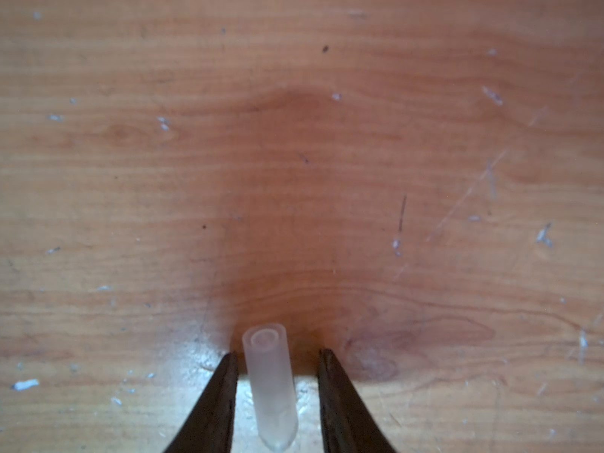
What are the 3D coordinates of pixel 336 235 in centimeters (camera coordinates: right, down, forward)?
(1.1, 0.3, 9.1)

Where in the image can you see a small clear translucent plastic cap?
(272,384)

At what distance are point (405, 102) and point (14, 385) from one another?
6.95 inches

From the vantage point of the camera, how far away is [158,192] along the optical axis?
0.08m

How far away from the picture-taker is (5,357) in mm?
89

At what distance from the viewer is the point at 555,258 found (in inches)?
3.91

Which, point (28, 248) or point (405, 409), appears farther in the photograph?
point (405, 409)

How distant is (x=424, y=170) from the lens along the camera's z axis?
0.09 metres

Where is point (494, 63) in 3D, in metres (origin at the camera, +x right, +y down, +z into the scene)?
(0.061, -0.049, 0.086)

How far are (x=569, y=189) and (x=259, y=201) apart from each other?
106 mm

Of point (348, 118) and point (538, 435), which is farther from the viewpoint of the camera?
point (538, 435)

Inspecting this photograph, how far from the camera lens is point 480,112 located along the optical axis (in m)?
0.09

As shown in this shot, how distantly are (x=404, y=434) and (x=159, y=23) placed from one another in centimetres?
16.5

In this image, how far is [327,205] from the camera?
0.09 m

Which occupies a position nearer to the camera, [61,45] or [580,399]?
[61,45]

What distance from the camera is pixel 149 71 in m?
0.08

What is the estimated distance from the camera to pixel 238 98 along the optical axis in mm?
81

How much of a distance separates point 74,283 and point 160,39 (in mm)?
86
